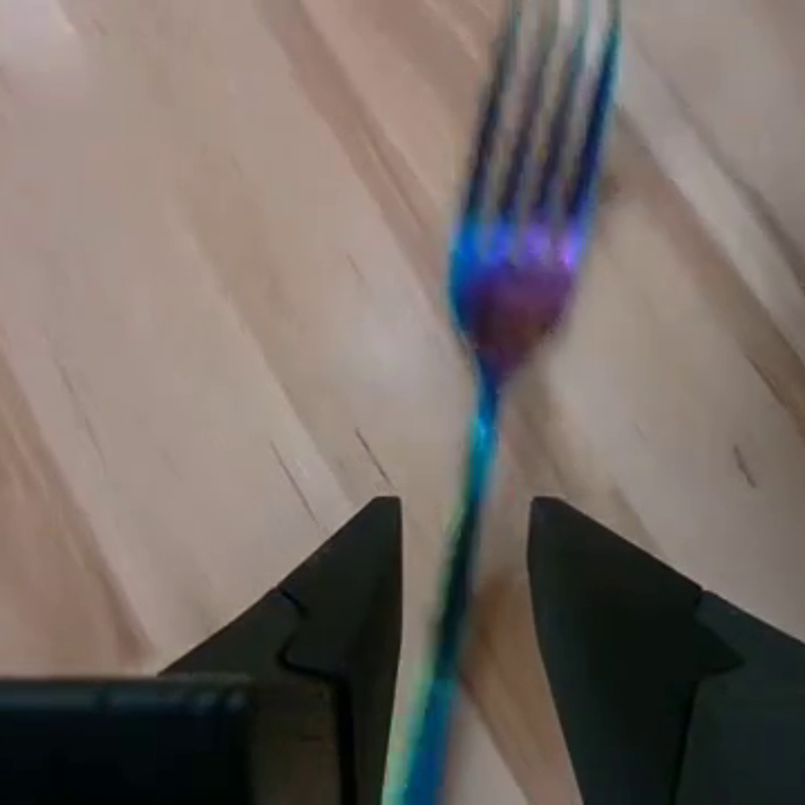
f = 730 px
Hey, can you tell whether the fork at (524, 224) is left or right of the gripper in this picture?

right

If the gripper were moved 0.13 meters forward, would its fingertips pass beyond the fork at (524, 224)? Return a boolean.

true

which vertical way in the frame should the gripper move to stay clear of the fork at (524, 224)?

down

